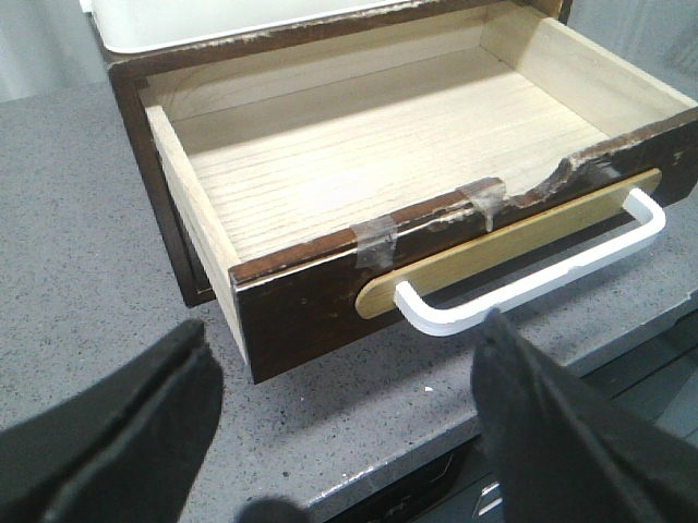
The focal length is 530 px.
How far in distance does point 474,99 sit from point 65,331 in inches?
14.59

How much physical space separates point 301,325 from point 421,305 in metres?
0.057

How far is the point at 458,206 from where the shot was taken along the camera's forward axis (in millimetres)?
250

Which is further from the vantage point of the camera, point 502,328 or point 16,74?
point 16,74

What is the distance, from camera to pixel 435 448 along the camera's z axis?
1.184ft

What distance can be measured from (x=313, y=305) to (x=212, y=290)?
0.695ft

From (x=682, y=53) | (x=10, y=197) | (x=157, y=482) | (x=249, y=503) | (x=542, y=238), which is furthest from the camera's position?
(x=682, y=53)

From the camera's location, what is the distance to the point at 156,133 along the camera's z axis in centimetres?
31.1

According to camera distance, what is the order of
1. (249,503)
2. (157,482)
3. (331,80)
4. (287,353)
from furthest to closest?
(331,80)
(249,503)
(287,353)
(157,482)

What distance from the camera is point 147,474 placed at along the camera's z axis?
0.081m

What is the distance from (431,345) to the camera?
406 millimetres

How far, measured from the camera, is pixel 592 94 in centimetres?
40.6

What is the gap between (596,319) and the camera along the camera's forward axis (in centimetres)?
42.1

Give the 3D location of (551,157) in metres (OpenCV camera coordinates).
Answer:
(0.141, -0.056, 0.377)

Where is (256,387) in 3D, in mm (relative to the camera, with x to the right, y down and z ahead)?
(-66, 107, 383)

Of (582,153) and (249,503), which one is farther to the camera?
(249,503)

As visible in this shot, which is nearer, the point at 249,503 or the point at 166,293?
the point at 249,503

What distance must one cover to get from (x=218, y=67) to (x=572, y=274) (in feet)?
0.882

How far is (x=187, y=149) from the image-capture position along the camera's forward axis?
0.371 m

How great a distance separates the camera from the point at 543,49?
436 millimetres

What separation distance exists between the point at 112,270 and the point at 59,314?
0.180ft

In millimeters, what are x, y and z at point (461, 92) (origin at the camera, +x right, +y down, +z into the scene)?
(91, -118, 437)
